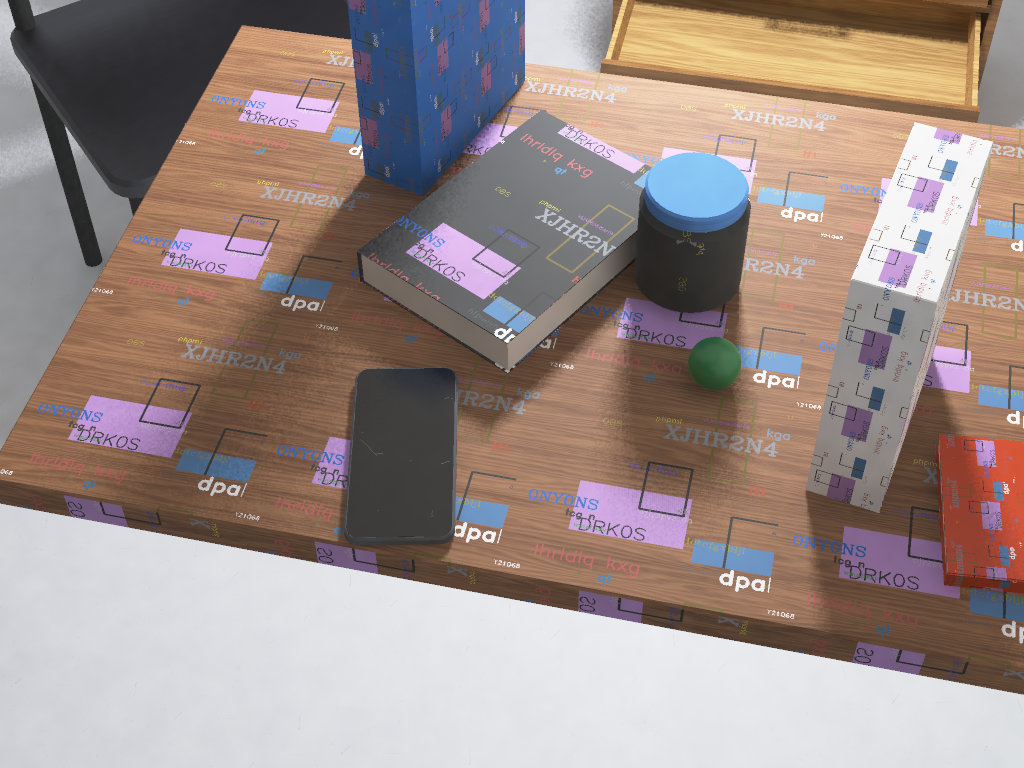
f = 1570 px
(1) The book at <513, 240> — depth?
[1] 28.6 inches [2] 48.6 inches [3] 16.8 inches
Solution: 2
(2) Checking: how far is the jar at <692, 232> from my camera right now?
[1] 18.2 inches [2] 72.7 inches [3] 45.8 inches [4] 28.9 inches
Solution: 3
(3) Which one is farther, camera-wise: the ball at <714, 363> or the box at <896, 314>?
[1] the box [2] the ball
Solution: 2
